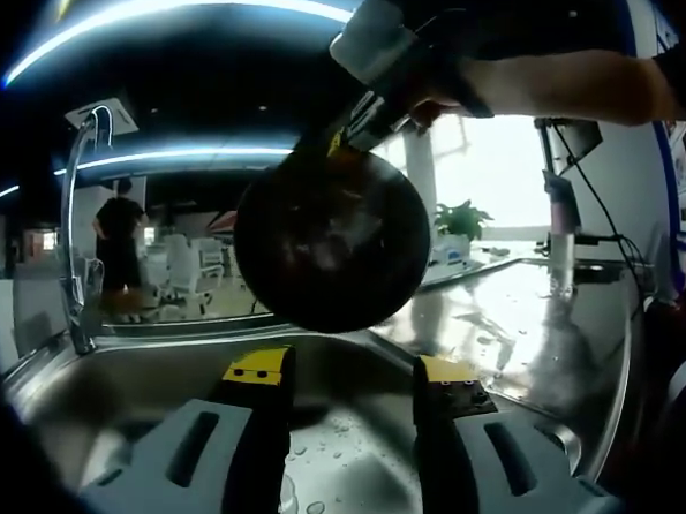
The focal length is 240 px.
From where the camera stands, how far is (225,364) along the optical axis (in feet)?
0.928

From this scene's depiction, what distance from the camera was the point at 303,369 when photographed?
314 mm

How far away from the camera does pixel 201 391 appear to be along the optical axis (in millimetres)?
260

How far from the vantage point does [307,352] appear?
31.5cm
